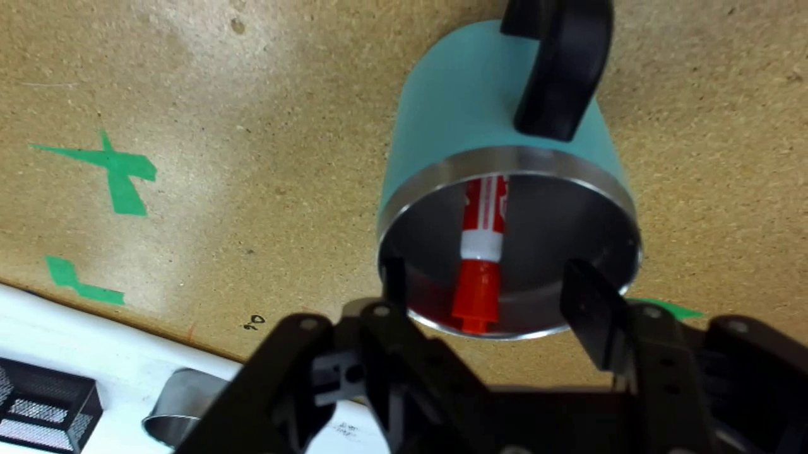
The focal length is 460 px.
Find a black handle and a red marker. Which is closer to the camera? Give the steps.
Black handle: pixel (570, 24), depth ≈ 11.2 cm
Red marker: pixel (475, 308), depth ≈ 16.6 cm
Compare the depths: 11.2 < 16.6
Answer: black handle
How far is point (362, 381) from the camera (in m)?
0.12
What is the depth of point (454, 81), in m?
0.17
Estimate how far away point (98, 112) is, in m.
0.27
